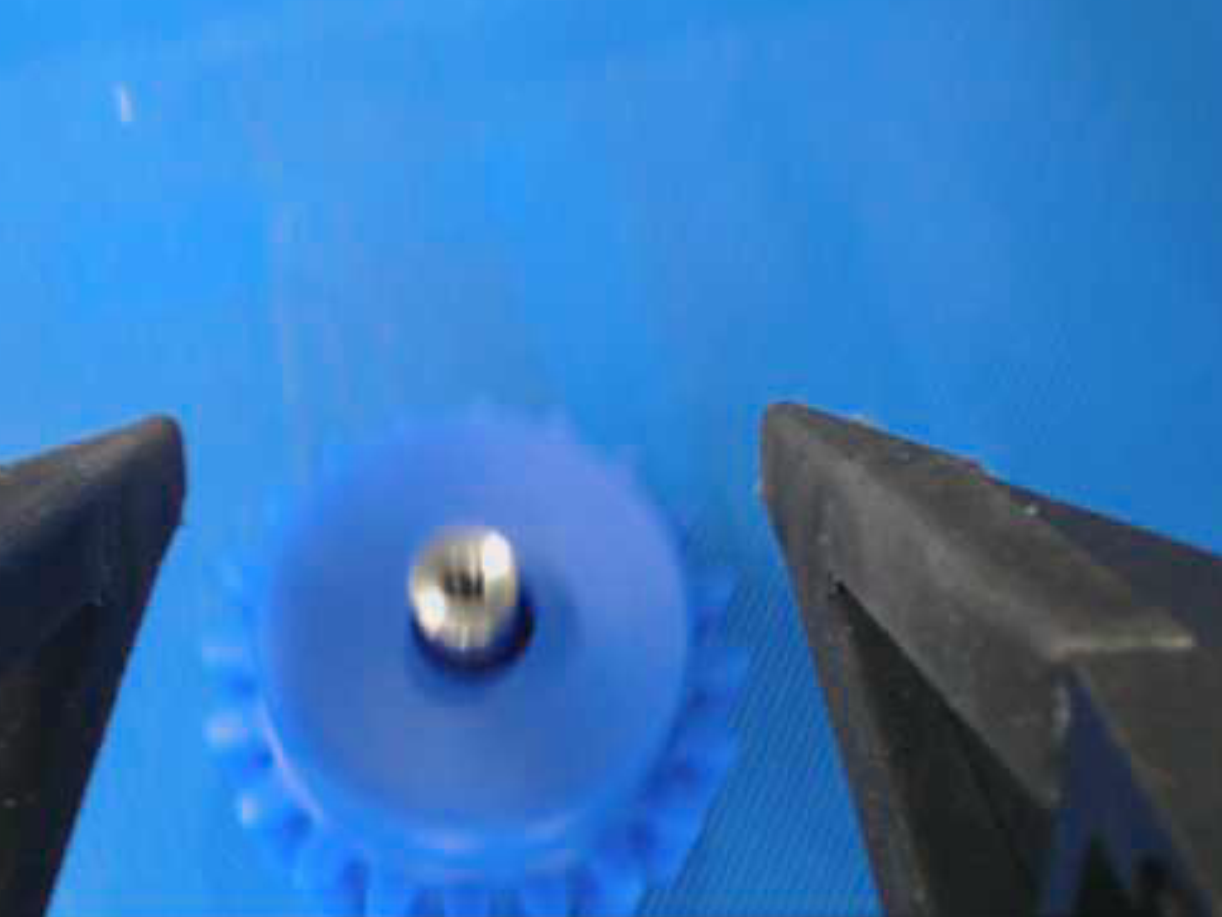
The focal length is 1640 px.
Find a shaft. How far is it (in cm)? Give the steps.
Location: (463, 587)
Opposite edges: (465, 529), (465, 665)
Size in the image = 665 - 529 = 136 px
True size ≈ 1.5 cm
Depth = focal length * true size / size in the image = 1640 * 1.5 / 136 = 18.1 cm
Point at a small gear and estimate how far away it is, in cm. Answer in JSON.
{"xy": [473, 680], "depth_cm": 17.6}
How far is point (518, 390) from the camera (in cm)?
23.9
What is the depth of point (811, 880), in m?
0.209
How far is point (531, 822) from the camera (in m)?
0.170
